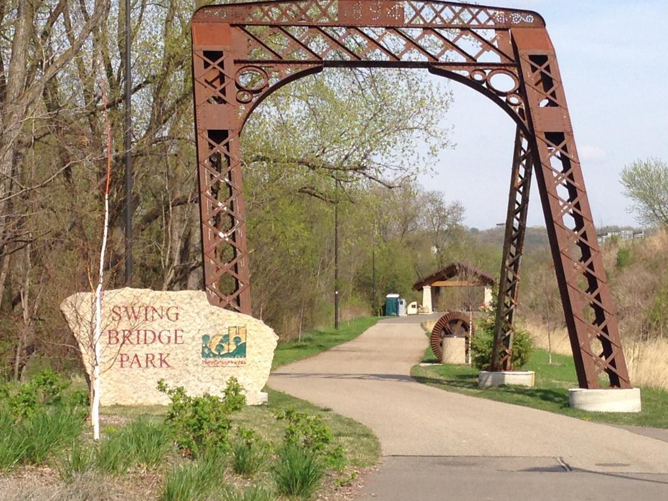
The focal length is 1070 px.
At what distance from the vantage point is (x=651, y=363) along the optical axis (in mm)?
23205

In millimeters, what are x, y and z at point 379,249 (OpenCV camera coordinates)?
(1499, -34, 35440)

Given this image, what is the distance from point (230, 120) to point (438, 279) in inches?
2345

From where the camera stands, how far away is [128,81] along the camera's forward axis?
20.6 meters

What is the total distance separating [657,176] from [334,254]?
20.9 m

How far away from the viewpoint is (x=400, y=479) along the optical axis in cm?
1066

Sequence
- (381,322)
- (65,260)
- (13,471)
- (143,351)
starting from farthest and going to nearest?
(381,322)
(65,260)
(143,351)
(13,471)

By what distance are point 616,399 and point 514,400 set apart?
2.29 m

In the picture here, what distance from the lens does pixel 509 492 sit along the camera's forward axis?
979 cm

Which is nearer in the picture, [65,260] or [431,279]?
[65,260]

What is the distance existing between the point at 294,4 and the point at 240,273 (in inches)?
238

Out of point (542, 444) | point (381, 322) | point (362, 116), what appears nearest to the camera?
point (542, 444)

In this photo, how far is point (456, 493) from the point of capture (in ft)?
32.0

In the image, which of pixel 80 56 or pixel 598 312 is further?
pixel 80 56

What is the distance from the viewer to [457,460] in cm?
1203

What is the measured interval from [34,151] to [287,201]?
870 cm

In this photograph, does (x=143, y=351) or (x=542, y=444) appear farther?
(x=143, y=351)

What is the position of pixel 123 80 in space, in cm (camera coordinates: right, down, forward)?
(-531, -427, 2677)

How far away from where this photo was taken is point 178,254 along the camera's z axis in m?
29.8

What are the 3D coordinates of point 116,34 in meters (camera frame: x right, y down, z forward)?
(-5.64, -5.60, 27.49)

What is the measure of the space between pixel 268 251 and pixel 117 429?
25.8 m

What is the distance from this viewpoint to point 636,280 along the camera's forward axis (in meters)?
49.8

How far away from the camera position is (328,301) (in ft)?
238
